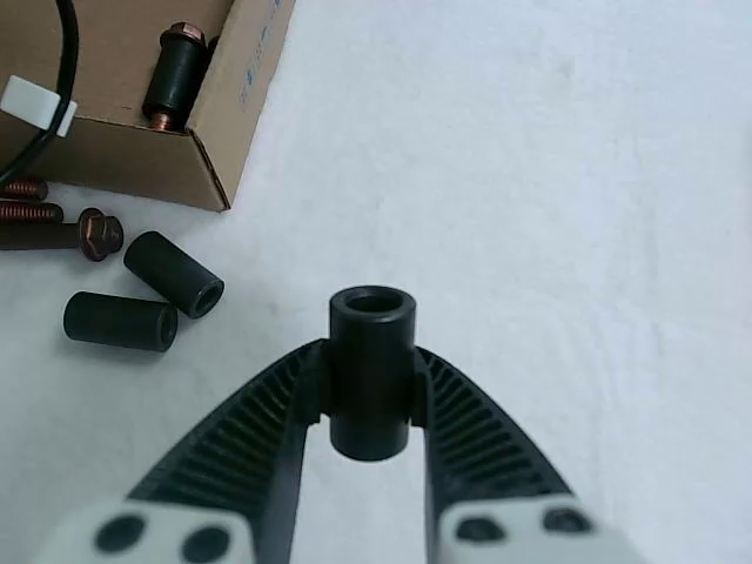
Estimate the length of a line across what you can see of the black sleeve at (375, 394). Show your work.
Physical size ≈ 4.2 cm
Edges: (375, 286), (375, 461)
Size in pixels = 461 - 286 = 175 px
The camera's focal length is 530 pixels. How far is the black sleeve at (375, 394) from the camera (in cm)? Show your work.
Distance from the camera = focal length × physical size / size in pixels = 530 × 4.2 / 175 = 12.7 cm
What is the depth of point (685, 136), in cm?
24.3
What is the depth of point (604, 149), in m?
0.239
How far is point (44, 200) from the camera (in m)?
0.218
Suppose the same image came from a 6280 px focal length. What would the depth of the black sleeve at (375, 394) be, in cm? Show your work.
Distance from the camera = focal length × physical size / size in pixels = 6280 × 4.2 / 175 = 150.7 cm
